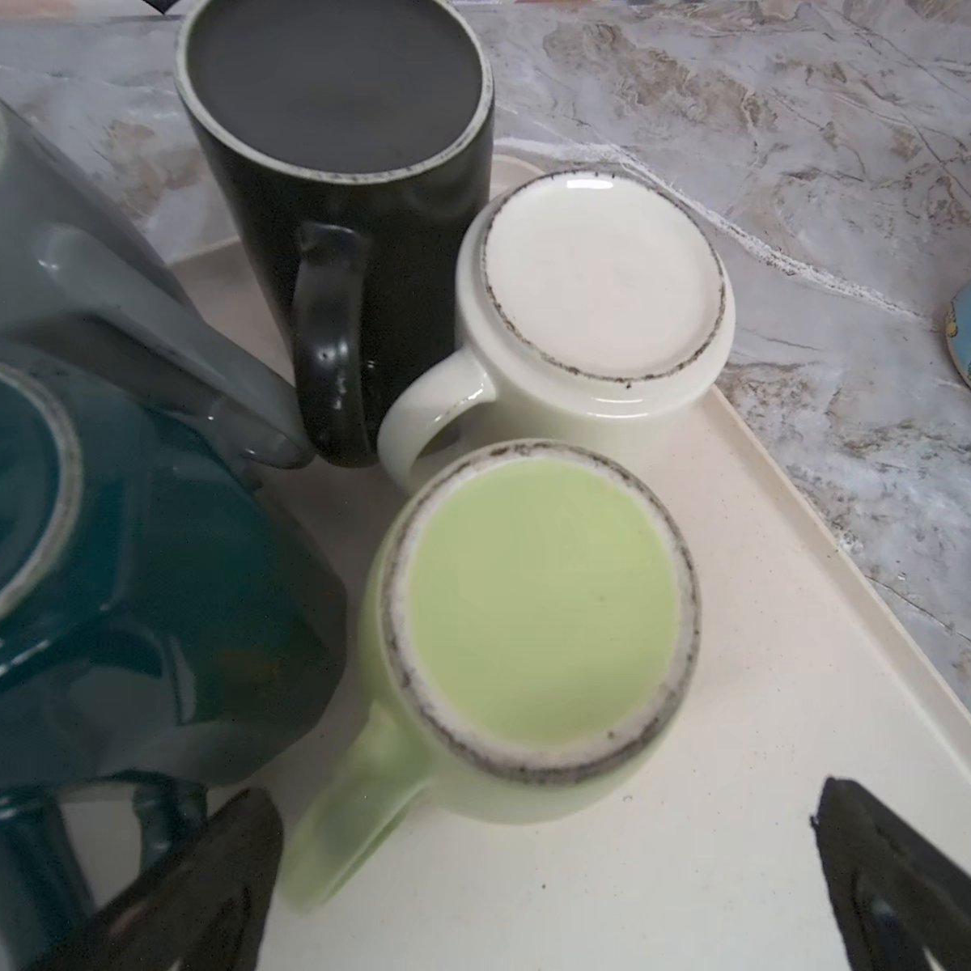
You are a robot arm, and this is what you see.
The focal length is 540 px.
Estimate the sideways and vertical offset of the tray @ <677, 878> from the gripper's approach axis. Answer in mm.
right: 40, down: 91
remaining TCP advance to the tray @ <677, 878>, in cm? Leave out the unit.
4.3
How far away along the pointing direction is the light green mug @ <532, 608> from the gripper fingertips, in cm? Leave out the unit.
1.4
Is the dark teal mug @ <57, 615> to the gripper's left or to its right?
left
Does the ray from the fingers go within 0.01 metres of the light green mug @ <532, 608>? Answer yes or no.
no
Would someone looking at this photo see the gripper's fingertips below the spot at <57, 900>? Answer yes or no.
no
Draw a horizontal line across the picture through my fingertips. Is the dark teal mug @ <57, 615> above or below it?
above
